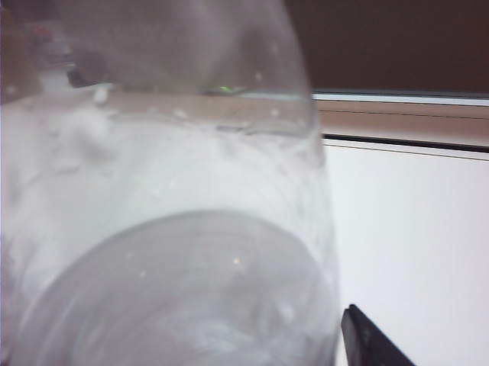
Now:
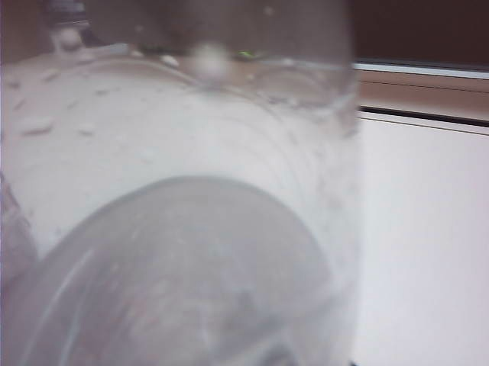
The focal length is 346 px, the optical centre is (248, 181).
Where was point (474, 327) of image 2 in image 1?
[429, 335]
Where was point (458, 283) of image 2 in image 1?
[415, 294]
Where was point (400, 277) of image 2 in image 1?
[362, 291]
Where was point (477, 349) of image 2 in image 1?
[432, 355]
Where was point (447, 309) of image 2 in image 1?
[404, 319]
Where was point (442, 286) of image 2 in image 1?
[400, 298]
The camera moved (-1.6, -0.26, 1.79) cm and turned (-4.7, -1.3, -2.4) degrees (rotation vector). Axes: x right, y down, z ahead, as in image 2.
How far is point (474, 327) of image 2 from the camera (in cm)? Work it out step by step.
Same point in image 1: (429, 335)
Lens distortion: small
Corrected for the turn = (429, 335) rotated by (4.7, 1.3, 2.4) degrees = (427, 311)
Disparity in x = 427 - 474 = -47 px
Pixels from centre = 427 - 248 = 179 px
Depth = (focal length × move right - pixels from centre × move ahead) / disparity = (346 × (-1.6) - 179 × 1.79) / (-47) = (-553.6 - 320.41) / (-47) = -874.01 / (-47) = 18.6 cm
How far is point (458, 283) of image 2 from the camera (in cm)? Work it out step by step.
Same point in image 1: (415, 294)
Lens distortion: small
Corrected for the turn = (415, 294) rotated by (4.7, 1.3, 2.4) degrees = (416, 271)
Disparity in x = 416 - 458 = -42 px
Pixels from centre = 416 - 248 = 168 px
Depth = (focal length × move right - pixels from centre × move ahead) / disparity = (346 × (-1.6) - 168 × 1.79) / (-42) = (-553.6 - 300.72) / (-42) = -854.32 / (-42) = 20.3 cm
